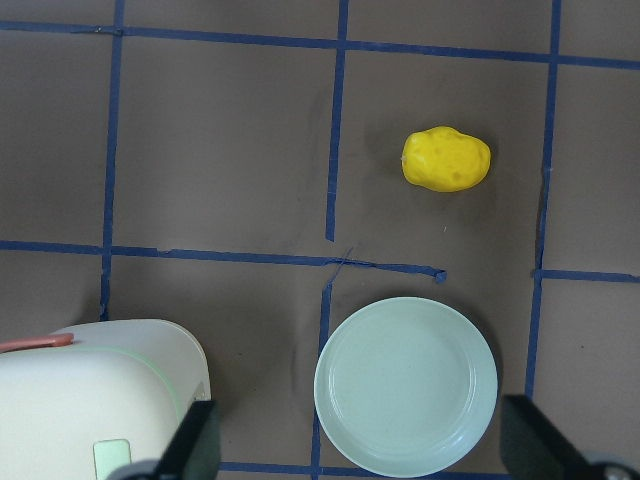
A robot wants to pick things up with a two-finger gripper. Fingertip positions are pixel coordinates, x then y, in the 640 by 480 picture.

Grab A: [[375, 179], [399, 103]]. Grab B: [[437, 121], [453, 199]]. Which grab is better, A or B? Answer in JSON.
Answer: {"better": "B", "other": "misses"}

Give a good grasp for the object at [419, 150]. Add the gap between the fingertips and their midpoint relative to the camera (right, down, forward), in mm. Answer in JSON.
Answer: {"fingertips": [[428, 199], [456, 124]], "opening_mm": 85, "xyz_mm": [130, -86, 500]}

